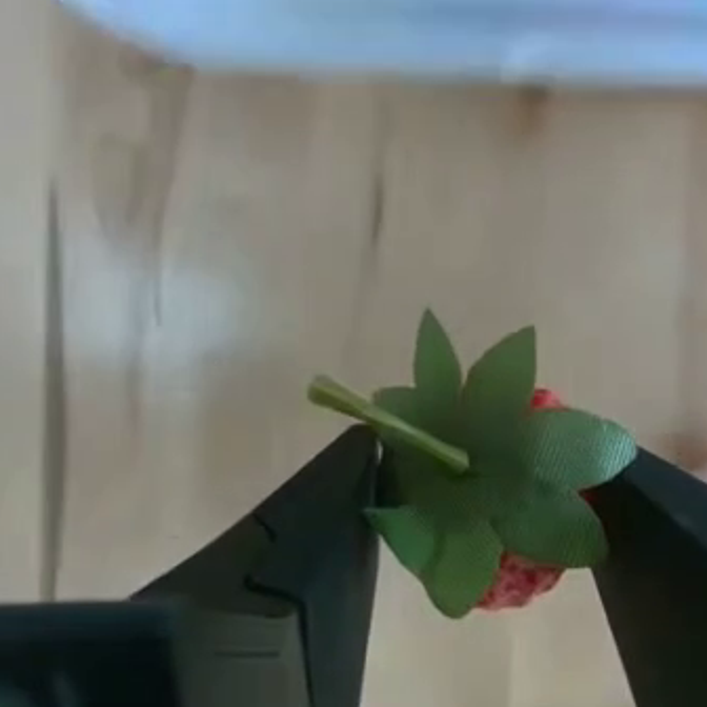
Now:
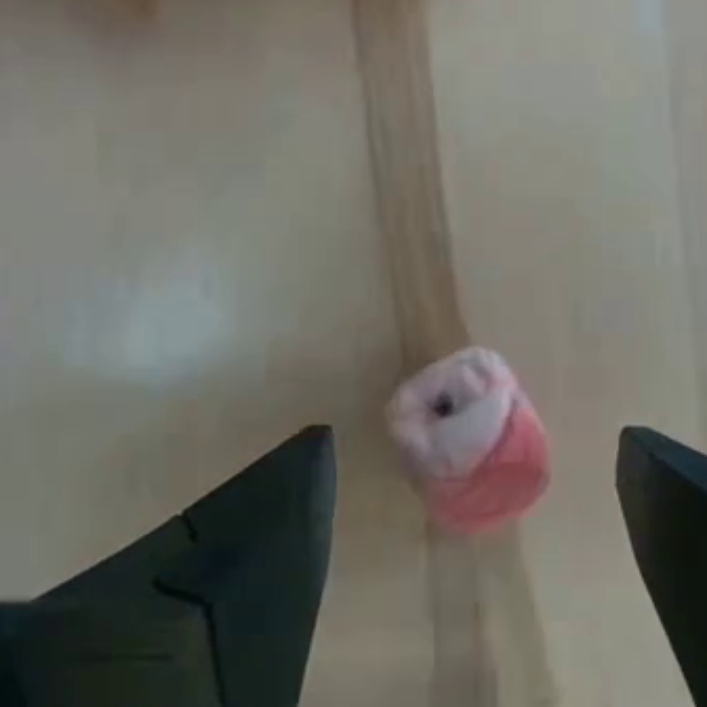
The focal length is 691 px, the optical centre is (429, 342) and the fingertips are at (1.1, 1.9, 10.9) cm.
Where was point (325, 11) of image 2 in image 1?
[674, 141]
